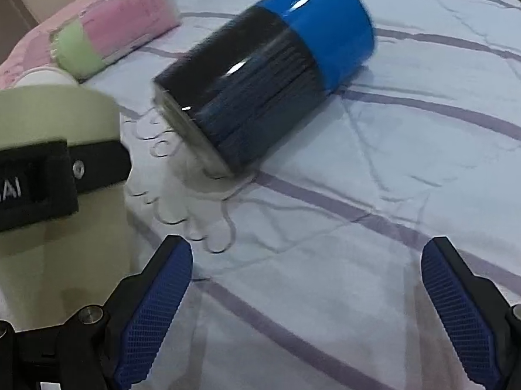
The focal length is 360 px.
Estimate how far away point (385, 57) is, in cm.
20.8
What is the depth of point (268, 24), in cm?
16.1
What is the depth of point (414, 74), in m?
0.193
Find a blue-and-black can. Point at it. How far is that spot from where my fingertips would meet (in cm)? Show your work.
Where the fingertips would meet: pixel (307, 248), depth ≈ 12.9 cm
Blue-and-black can: pixel (251, 81), depth ≈ 15.5 cm
Forward = object depth - fingertip depth = 15.5 - 12.9 = 2.6 cm
Right of the fingertips ≈ -2.4 cm
Down from the fingertips ≈ -6.6 cm
Total distance = sqrt(forward^2 + right^2 + down^2) = sqrt(2.6^2 + (-2.4)^2 + (-6.6)^2) = 7.5 cm
